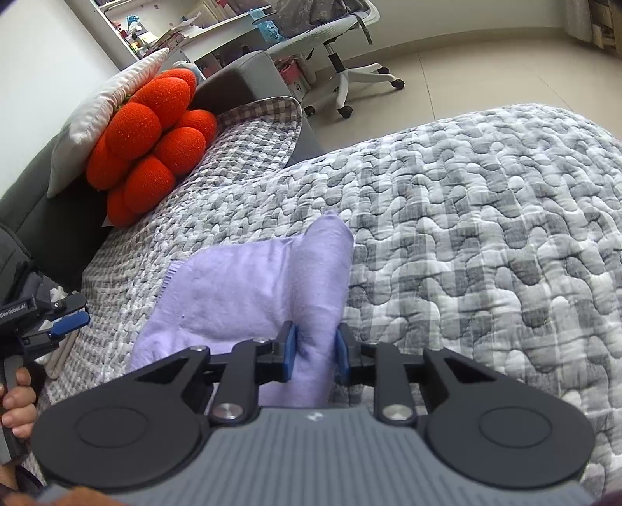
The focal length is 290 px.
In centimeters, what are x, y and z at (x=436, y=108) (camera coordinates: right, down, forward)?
(52.0, -62.9, 101.4)

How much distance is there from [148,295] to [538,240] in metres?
0.385

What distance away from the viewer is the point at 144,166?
0.535 meters

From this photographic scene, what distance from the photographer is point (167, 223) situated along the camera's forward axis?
42.2cm

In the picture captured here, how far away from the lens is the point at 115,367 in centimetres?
26.5

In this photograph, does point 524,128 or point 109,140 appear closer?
point 524,128

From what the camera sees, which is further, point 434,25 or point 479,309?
point 434,25

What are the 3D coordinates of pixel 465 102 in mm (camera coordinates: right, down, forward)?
(635, -648, 955)

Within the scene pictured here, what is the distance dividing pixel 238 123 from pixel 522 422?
77.3 cm

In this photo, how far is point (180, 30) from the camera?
2.944 feet

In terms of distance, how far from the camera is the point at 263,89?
2.161 ft

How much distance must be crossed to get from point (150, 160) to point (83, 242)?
0.364 meters

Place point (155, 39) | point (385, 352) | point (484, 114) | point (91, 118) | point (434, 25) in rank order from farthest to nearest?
point (434, 25), point (155, 39), point (91, 118), point (484, 114), point (385, 352)

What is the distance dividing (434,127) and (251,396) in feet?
0.989

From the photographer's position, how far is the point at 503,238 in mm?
152

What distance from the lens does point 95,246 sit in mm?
668

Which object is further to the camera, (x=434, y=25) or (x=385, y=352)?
(x=434, y=25)

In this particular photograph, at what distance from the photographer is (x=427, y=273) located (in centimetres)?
16.6

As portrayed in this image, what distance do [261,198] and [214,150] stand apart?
38.3 centimetres

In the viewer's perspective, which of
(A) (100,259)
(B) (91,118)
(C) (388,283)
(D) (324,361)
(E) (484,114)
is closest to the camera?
(D) (324,361)

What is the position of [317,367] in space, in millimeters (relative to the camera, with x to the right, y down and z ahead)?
(2, 49, 124)

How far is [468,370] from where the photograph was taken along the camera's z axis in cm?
7.2

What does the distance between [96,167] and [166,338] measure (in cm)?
55.9
